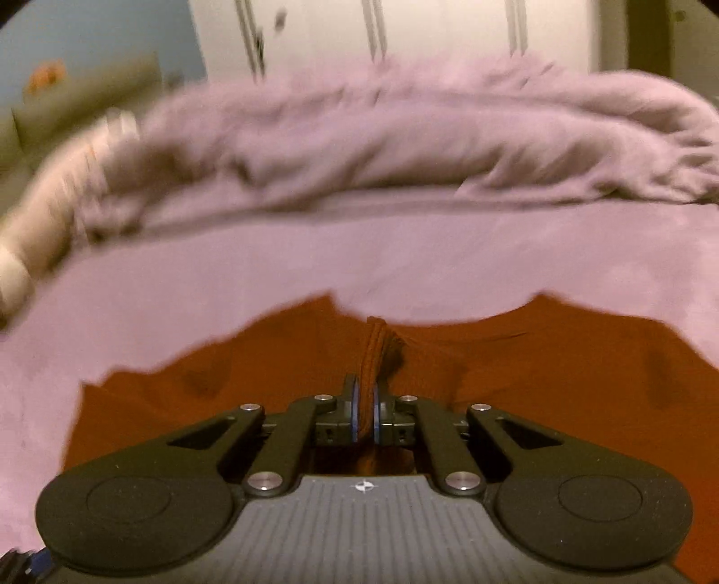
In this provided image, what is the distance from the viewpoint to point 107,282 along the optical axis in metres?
0.415

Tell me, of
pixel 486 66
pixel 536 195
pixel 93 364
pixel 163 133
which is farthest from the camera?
pixel 486 66

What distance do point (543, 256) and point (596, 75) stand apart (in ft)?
1.531

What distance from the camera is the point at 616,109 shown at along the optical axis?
0.365 meters

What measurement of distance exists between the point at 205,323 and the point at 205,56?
8.061ft

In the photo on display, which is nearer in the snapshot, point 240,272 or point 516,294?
point 516,294

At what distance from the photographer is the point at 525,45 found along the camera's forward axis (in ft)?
4.275

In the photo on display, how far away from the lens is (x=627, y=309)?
0.232m

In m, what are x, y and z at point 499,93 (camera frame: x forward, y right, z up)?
(0.435, 0.220, 0.340)

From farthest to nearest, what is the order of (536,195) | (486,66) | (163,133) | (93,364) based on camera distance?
(486,66) > (163,133) > (536,195) > (93,364)

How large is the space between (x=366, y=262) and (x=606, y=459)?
0.298 metres

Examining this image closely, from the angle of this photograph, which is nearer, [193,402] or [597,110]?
[193,402]

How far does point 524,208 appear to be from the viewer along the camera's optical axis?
371 mm

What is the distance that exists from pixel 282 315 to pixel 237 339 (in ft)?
0.160

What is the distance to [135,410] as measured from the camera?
22.6 centimetres

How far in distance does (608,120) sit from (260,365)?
568 millimetres

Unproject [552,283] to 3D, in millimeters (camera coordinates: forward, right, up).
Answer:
(273, 173, 18)

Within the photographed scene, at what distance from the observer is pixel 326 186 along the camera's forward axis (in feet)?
1.387

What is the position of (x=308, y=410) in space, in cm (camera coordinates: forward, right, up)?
(9.2, -1.6, -3.1)

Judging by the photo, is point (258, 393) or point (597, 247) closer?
point (258, 393)

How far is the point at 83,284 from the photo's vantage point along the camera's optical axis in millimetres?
432

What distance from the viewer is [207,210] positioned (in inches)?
18.50

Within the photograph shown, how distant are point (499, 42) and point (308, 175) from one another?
179.7 centimetres
